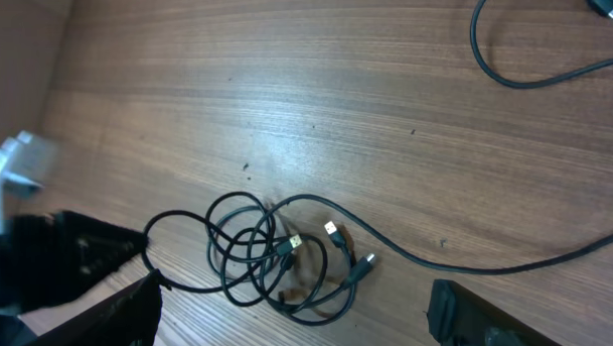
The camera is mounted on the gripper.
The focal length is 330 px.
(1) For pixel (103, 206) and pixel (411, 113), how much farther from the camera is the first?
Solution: 23.0cm
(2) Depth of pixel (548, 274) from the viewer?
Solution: 30.8cm
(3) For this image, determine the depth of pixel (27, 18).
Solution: 69.8cm
